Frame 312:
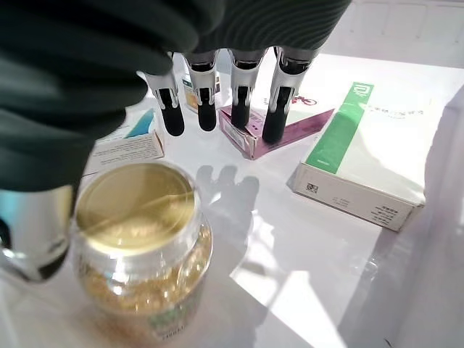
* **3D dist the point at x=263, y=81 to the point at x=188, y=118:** 136 millimeters
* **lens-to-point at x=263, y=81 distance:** 336 millimeters
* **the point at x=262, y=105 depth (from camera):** 280 millimeters
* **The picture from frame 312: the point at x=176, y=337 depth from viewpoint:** 142 millimeters
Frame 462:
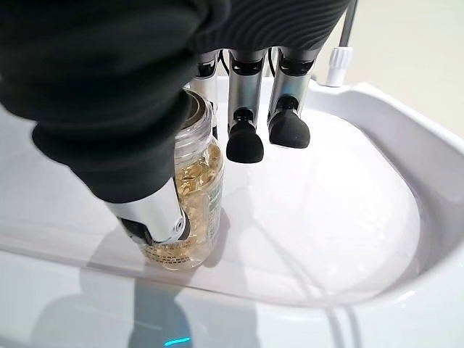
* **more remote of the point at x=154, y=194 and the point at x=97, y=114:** the point at x=154, y=194
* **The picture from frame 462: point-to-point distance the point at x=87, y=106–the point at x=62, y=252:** 151 millimeters
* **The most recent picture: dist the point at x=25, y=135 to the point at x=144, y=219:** 387 millimeters
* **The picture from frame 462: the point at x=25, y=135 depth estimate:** 332 millimeters
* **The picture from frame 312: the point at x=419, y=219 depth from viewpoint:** 181 millimeters
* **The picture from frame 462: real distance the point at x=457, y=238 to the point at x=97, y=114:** 194 millimeters
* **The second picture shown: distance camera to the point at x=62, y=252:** 151 millimeters
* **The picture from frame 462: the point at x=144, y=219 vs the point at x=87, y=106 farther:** the point at x=144, y=219
